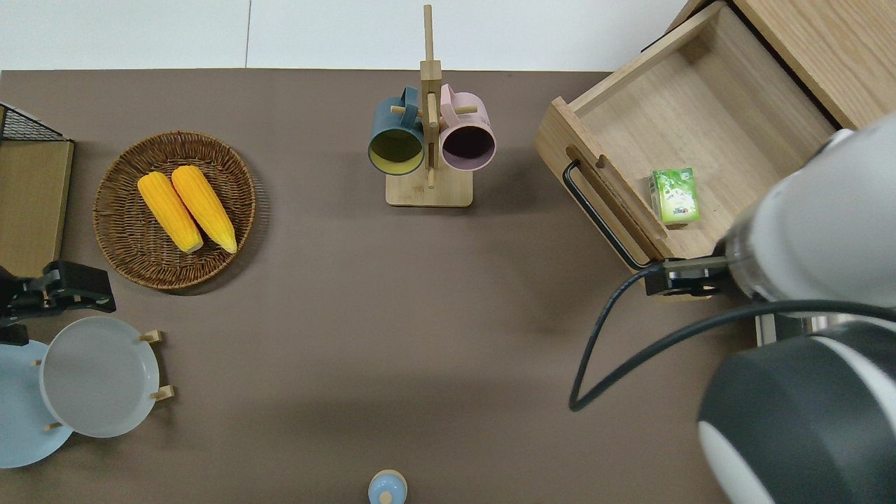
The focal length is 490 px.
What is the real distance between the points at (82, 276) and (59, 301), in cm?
3.5
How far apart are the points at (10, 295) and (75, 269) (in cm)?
5.0
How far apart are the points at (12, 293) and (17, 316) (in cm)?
3.3
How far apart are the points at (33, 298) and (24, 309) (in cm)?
1.7
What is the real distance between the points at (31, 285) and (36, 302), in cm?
1.7
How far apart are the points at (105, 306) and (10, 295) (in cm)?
10.4
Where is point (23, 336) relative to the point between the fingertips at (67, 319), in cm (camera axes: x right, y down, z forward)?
-3.8, 1.6, -1.0
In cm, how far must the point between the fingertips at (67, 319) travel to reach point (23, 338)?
4.3
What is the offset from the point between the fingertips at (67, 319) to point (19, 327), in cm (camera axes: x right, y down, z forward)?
-4.2, 0.7, -1.0
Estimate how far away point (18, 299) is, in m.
0.419
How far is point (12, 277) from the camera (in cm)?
41.4
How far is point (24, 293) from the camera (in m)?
0.420
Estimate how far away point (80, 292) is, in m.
0.450
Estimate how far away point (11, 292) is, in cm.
40.8
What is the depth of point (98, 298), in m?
0.475
